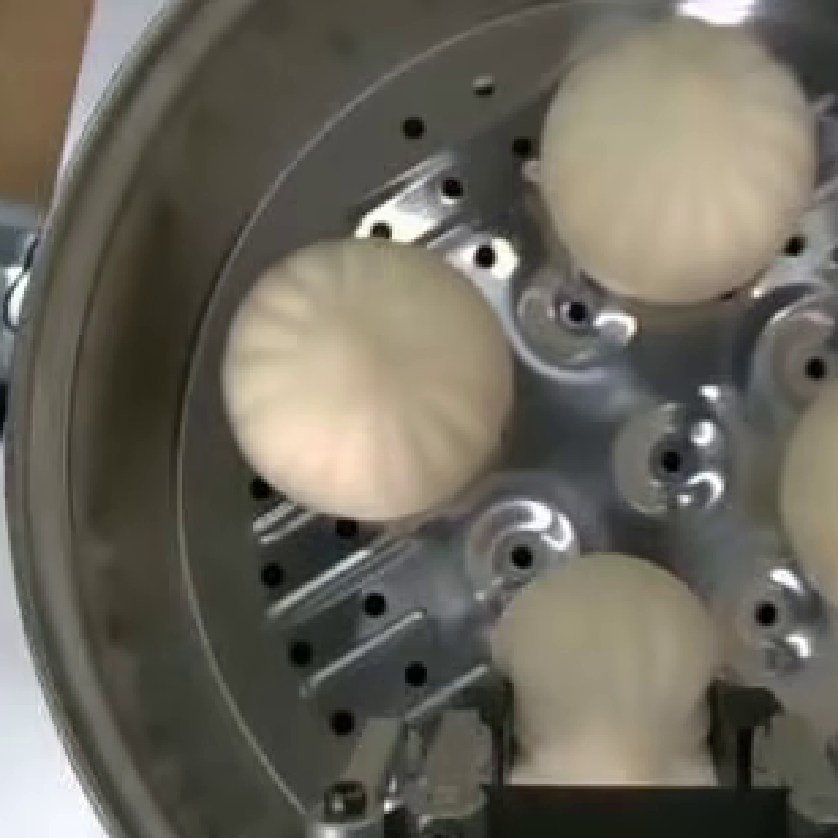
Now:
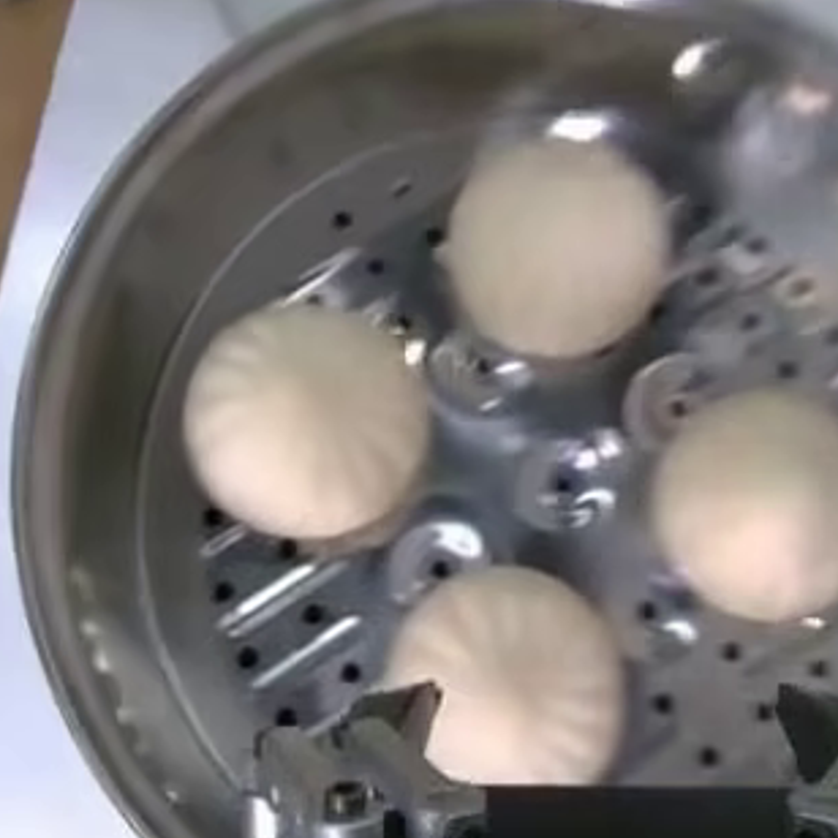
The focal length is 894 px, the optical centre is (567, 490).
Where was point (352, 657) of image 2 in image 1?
[418, 656]
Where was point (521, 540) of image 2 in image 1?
[619, 521]
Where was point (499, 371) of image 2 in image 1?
[596, 321]
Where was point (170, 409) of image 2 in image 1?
[211, 357]
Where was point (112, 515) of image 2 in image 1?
[145, 485]
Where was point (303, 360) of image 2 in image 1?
[358, 310]
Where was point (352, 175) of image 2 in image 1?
[429, 68]
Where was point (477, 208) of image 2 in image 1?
[576, 113]
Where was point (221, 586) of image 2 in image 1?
[270, 568]
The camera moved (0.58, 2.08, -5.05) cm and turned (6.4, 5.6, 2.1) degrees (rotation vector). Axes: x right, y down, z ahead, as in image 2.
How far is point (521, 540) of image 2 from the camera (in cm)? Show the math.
Same point in image 1: (619, 521)
Lens distortion: small
Without the rotation = (619, 521) rotated by (-6.4, -5.6, -2.1) degrees = (535, 621)
Shift in y = 621 - 540 = 81 px
Pixels from centre = 621 - 490 = 131 px
Depth = (focal length * move down - pixels from centre * move ahead) / shift = (894 * 2.08 - 131 * (-5.05)) / 81 = (1859.52 - (-661.55)) / 81 = 2521.07 / 81 = 31.1 cm
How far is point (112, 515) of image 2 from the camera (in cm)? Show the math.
Same point in image 1: (145, 485)
Lens distortion: small
Without the rotation = (145, 485) rotated by (-6.4, -5.6, -2.1) degrees = (31, 606)
Shift in y = 606 - 515 = 91 px
Pixels from centre = 606 - 490 = 116 px
Depth = (focal length * move down - pixels from centre * move ahead) / shift = (894 * 2.08 - 116 * (-5.05)) / 91 = (1859.52 - (-585.8)) / 91 = 2445.32 / 91 = 26.9 cm
